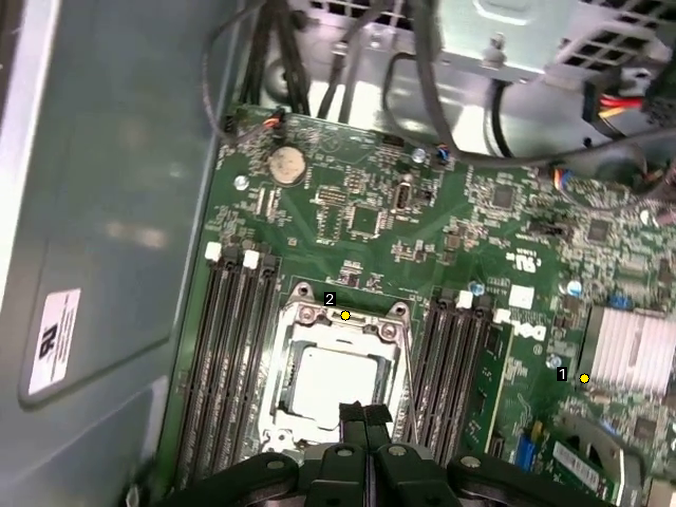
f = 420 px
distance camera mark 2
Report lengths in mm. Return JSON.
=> {"answer_mm": 231}
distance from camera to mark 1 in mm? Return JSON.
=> {"answer_mm": 232}
